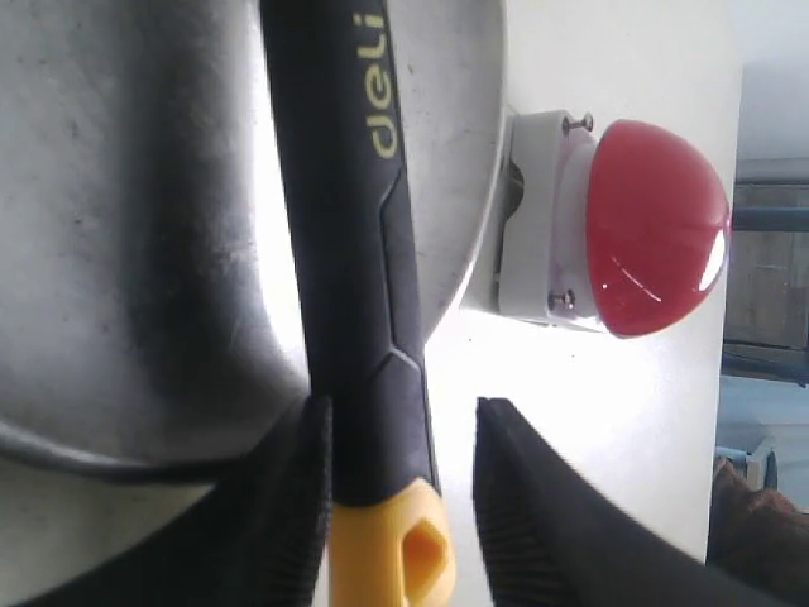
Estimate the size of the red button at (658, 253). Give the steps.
Actual size: about 8.0 cm
Edges: (658, 128), (658, 329)
Apparent size = 329 - 128 = 201 px
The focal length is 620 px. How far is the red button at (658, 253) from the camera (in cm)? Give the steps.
Distance = focal length * actual size / apparent size = 620 * 8.0 / 201 = 24.7 cm
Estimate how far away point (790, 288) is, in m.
3.409
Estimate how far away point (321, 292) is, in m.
0.121
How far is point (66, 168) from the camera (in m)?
0.107
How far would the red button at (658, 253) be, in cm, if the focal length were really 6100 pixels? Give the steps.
Distance = focal length * actual size / apparent size = 6100 * 8.0 / 201 = 242.8 cm
